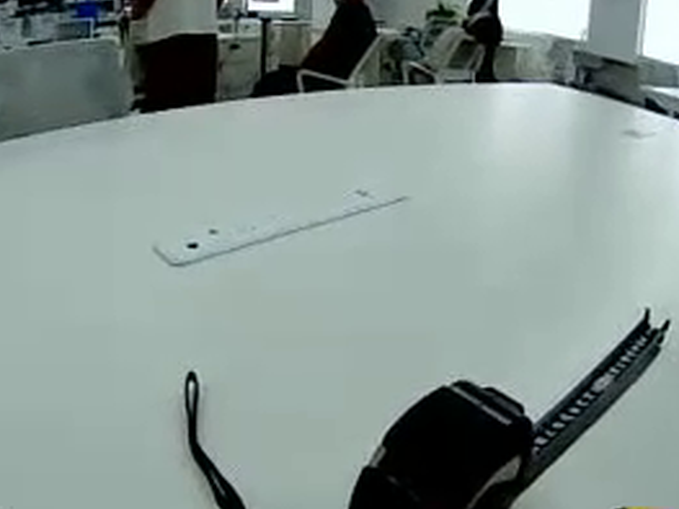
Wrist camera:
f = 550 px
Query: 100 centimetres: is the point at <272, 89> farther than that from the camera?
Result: yes
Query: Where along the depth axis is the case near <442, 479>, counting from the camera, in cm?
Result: 18.2 centimetres
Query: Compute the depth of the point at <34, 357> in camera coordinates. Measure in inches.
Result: 12.9 inches
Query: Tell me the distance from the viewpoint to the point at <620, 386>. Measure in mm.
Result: 331 millimetres
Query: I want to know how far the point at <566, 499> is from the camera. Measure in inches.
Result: 10.0 inches
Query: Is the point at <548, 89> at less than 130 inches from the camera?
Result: yes
